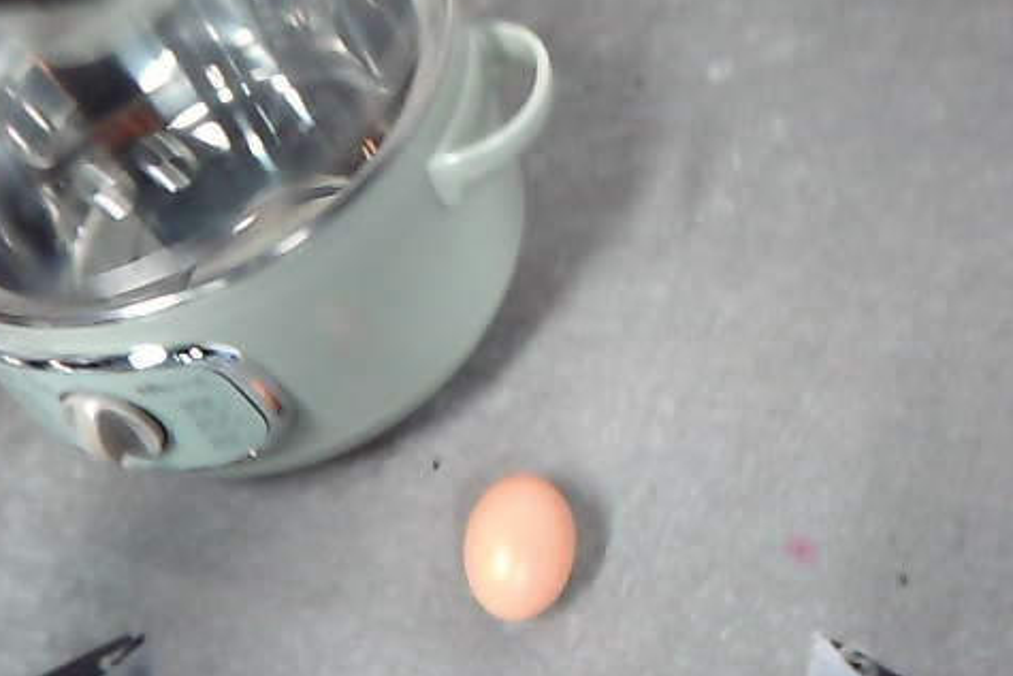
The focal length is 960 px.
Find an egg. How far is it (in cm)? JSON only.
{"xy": [517, 546], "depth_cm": 36.0}
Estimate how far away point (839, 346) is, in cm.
40.6
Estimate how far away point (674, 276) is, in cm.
44.1
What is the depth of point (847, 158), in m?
0.45
